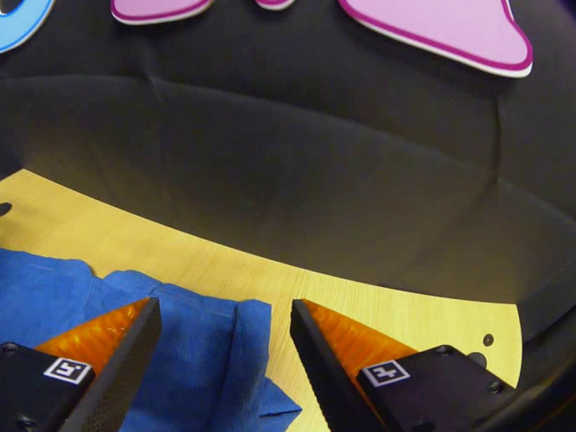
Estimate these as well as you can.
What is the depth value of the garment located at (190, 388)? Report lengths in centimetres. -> Roughly 19.6 centimetres.
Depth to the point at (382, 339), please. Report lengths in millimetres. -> The depth is 106 millimetres.
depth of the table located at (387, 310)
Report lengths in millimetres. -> 327 millimetres, roughly.
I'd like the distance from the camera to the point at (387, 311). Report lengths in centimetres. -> I'd say 32.6 centimetres.
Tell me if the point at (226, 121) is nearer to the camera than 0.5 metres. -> yes
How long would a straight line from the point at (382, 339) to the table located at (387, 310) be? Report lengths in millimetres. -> Somewhere around 252 millimetres.
